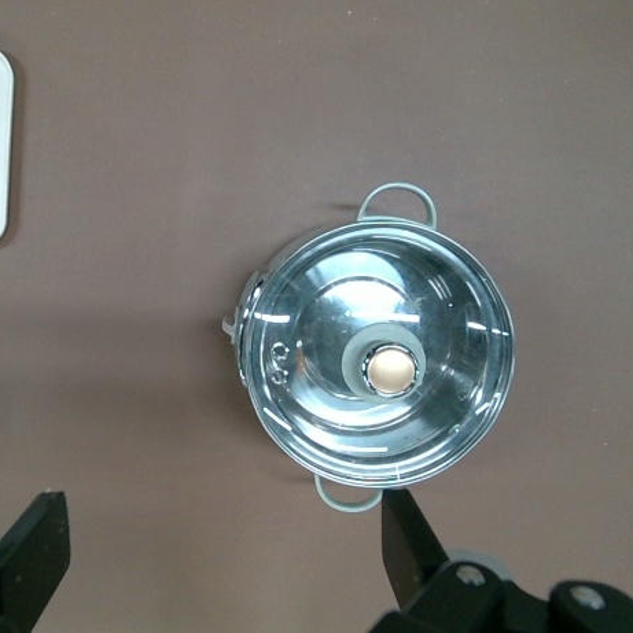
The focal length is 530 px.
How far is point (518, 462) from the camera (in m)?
0.617
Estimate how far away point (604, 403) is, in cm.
60.9
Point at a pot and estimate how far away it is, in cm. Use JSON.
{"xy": [371, 334], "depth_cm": 43.5}
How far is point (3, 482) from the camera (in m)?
0.629
